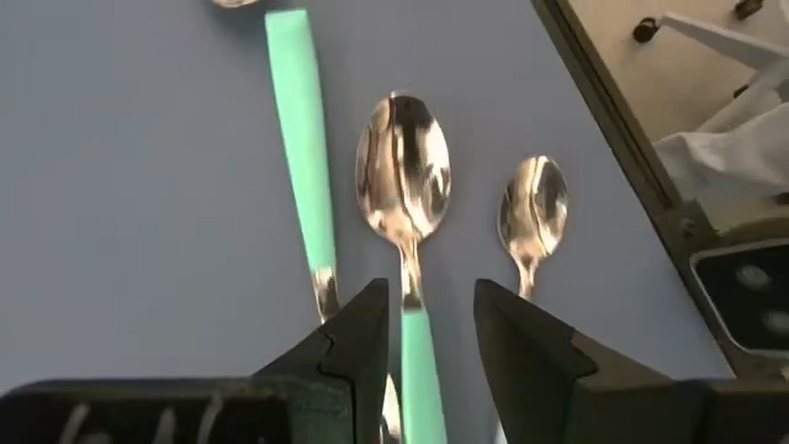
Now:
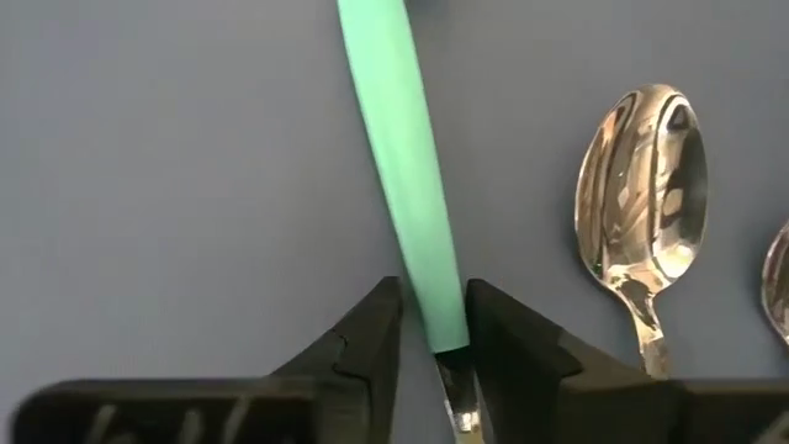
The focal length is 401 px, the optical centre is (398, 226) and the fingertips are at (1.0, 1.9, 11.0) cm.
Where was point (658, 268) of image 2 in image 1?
[409, 218]
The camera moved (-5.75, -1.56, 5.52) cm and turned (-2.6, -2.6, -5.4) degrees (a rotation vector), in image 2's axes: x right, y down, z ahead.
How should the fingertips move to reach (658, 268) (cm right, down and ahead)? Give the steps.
Same point in image 1: (409, 218)
Lens distortion: small
With the camera's turn undone = (409, 218) rotated by (2.6, 2.6, 5.4) degrees = (429, 202)
Parallax in x = 429 − 658 = -229 px
Pixels from centre = 429 − 398 = 31 px
Depth = (focal length × move right − pixels from centre × move ahead) / parallax = (401 × (-5.75) − 31 × 5.52) / (-229) = (-2305.75 − 171.12) / (-229) = -2476.87 / (-229) = 10.8 cm
Right of the camera = (x − centre x) × depth / focal length = (658 − 398) × 10.8 / 401 = 7.0 cm
Down from the camera = (y − centre y) × depth / focal length = (268 − 226) × 10.8 / 401 = 1.1 cm
From the fingertips = (right, down, depth) − fingertips = (7.0, 1.1, 10.8) − (1.0, 1.9, 11.0) = (6.0, -0.8, -0.2) cm
Between the fingers? no
